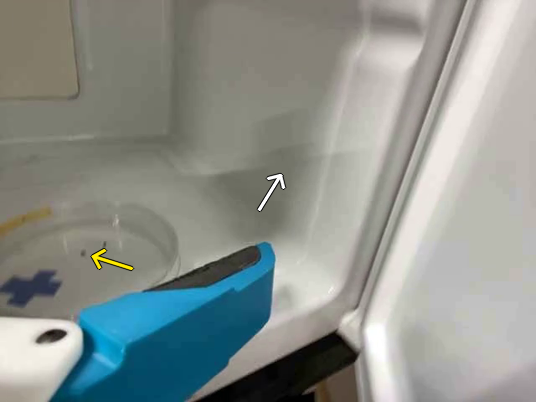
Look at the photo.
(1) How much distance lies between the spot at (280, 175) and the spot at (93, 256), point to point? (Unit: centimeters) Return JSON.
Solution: {"answer_cm": 11.6}
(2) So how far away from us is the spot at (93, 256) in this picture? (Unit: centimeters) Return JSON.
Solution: {"answer_cm": 20.5}
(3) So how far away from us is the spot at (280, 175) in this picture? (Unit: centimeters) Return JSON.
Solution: {"answer_cm": 23.4}
